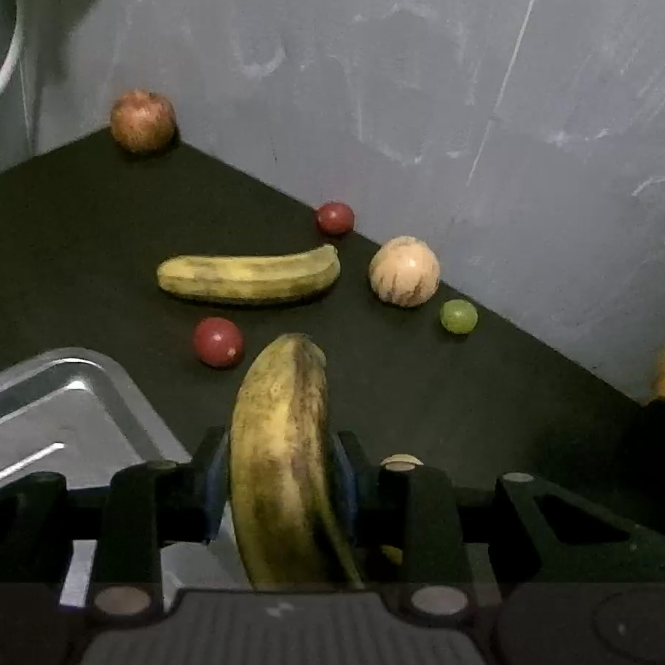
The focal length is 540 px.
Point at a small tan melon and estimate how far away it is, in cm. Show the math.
Position in the image: (405, 270)
Opposite edges: (368, 272), (440, 272)
Size in the image = 440 - 368 = 72 px
True size ≈ 5.2 cm
Depth = focal length · true size / size in the image = 540 · 5.2 / 72 = 39.0 cm
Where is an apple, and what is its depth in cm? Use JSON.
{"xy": [143, 120], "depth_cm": 46.2}
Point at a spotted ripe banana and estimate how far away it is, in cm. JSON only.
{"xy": [282, 449], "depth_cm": 14.5}
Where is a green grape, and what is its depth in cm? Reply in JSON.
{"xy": [458, 315], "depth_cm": 37.8}
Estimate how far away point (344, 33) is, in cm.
36.5
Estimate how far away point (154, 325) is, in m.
0.353
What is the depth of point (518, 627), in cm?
4.9
